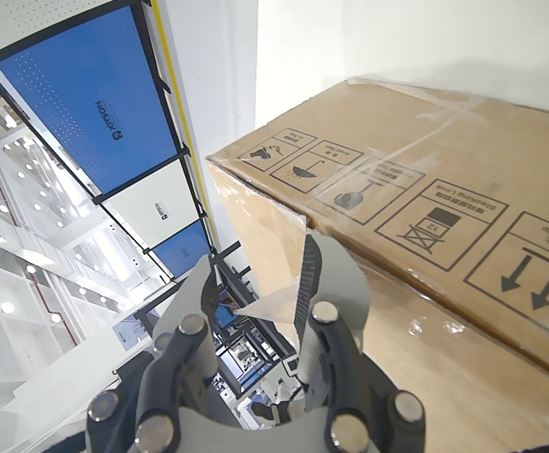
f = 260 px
Seen from the camera, point (259,255) lies at a depth of 23.7 centimeters.
Between point (195,397) and point (14,48), the nearer to the camera turns out to be point (195,397).
The distance from the camera to point (107,270) is 541.0 centimeters.
The z-distance from the camera to point (339,34) is 23.2 centimeters.
